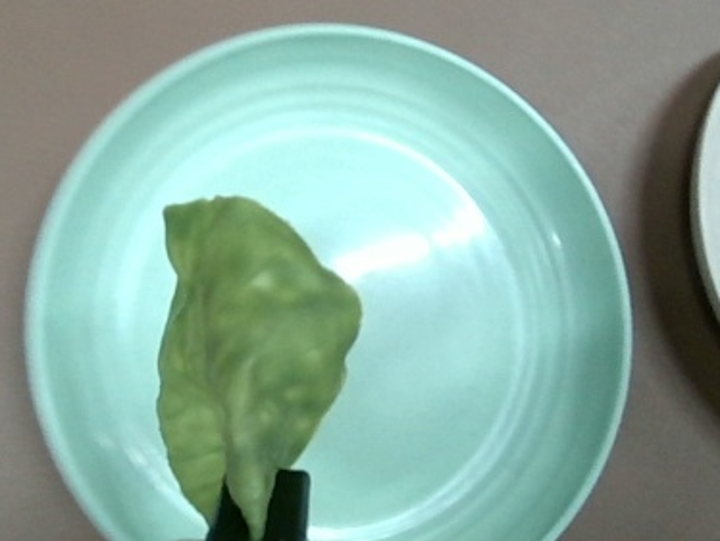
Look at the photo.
What's the 3D distance the green plate @ (x=501, y=364) to the spot at pixel (x=576, y=197)?

My estimate is 0.066 meters.

Camera distance of the spot at pixel (x=201, y=79)?

Looks like 0.248 meters.

How far do you reckon the spot at pixel (x=499, y=389) is from the spot at pixel (x=16, y=37)?

The distance is about 0.215 meters.

Report the point-to-point distance between the spot at pixel (x=174, y=463) and the leaf @ (x=258, y=343).

About 0.032 meters.

